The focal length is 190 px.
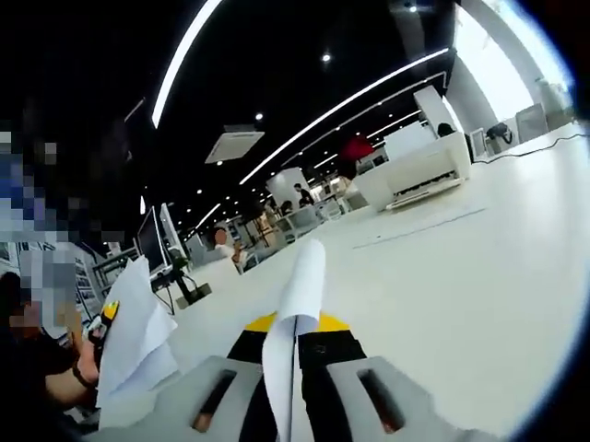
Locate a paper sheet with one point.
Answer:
[297, 313]

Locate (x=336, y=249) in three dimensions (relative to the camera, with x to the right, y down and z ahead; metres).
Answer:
(0.101, 0.062, 0.467)

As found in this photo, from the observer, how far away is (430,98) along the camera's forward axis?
3.341 m

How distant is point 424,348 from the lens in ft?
0.298

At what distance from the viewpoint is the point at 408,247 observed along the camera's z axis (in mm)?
265

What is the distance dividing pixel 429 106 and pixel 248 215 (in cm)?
567.9

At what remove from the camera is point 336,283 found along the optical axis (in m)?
0.278

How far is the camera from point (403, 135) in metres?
0.729

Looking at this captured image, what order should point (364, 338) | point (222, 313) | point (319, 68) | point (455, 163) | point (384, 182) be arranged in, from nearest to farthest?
point (364, 338), point (222, 313), point (455, 163), point (384, 182), point (319, 68)

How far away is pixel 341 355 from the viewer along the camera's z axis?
6.5cm

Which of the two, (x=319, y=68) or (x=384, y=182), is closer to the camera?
(x=384, y=182)

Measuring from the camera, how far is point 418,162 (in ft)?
1.651

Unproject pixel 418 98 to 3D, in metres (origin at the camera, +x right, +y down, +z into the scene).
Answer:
(3.253, -3.302, 3.550)

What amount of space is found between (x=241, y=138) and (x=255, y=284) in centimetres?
314.7

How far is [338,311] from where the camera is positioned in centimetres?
20.0

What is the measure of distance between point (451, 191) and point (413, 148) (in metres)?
0.384

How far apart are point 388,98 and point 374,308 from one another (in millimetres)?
5340

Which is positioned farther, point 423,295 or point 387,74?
point 387,74
